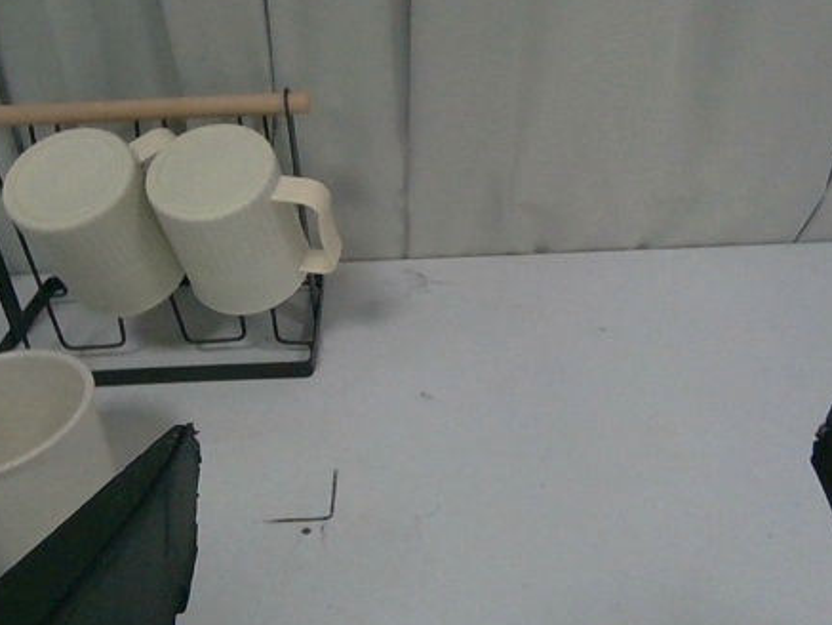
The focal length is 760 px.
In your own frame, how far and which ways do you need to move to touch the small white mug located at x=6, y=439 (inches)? 9.3 left, 9.0 down and 9.3 forward
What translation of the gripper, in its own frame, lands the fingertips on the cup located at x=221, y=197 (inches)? 4.6 left, 4.4 down and 12.0 forward
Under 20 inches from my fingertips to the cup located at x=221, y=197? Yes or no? yes
